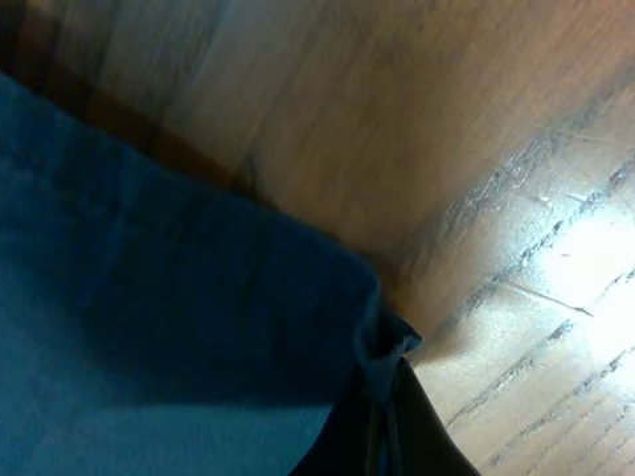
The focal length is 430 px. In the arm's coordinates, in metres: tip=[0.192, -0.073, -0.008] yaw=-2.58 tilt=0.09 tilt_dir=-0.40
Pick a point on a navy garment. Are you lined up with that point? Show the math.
Navy garment: pixel (175, 325)
Where the gripper would land: (379, 373)
Gap right in the image ≈ -0.048 m
Gap up in the image ≈ 0.012 m
Image right, in the arm's axes = (cos(yaw), sin(yaw)) = (cos(-2.58), sin(-2.58)) = (-0.846, -0.533)
Image up, in the arm's axes = (-sin(yaw), cos(yaw)) = (0.533, -0.846)
Move = gap right × image right + gap up × image up = -0.048 × (-0.846, -0.533) + 0.012 × (0.533, -0.846) = (0.047, 0.015) m
Target = tip + move = (0.192, -0.073) + (0.047, 0.015) = (0.239, -0.058) m
Length of the move = √(0.047² + 0.015²) = 0.049 m
Lined up (within 0.02 m)? 0.049 ≥ 0.02, so no
